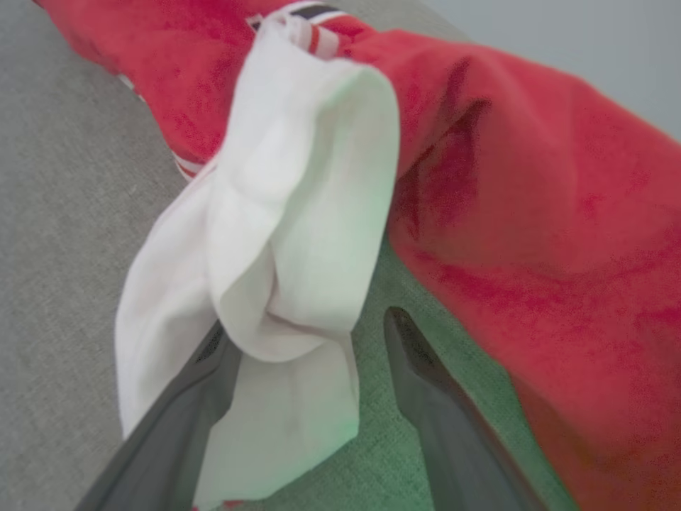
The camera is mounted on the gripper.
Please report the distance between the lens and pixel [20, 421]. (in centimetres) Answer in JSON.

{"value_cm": 11.1}

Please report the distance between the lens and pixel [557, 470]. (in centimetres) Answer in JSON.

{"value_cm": 12.1}

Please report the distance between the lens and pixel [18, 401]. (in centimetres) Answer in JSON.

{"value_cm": 11.3}

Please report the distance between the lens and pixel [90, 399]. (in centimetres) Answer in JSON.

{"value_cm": 11.5}

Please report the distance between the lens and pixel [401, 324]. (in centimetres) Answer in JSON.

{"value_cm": 9.9}

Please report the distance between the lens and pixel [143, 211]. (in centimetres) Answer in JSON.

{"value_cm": 14.0}

